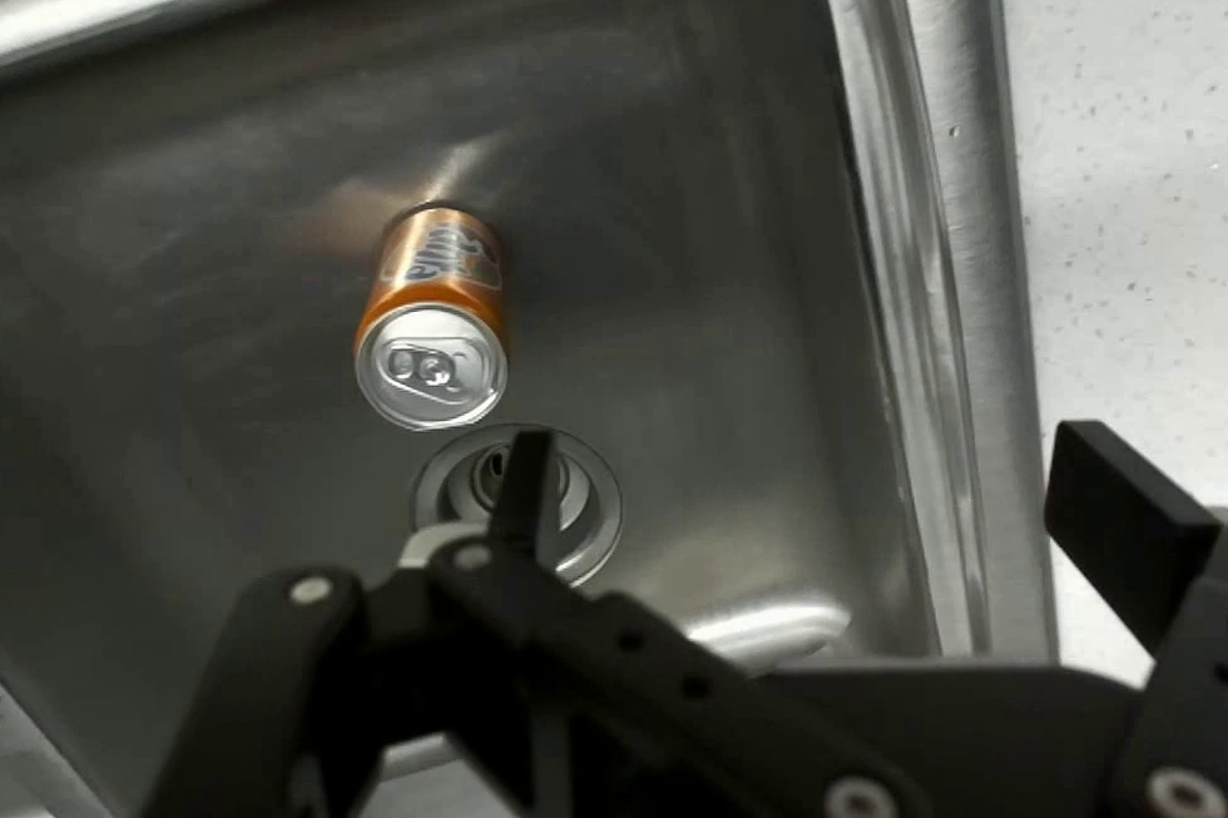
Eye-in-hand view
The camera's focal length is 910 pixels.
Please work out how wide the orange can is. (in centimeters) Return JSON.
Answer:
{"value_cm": 5.1}
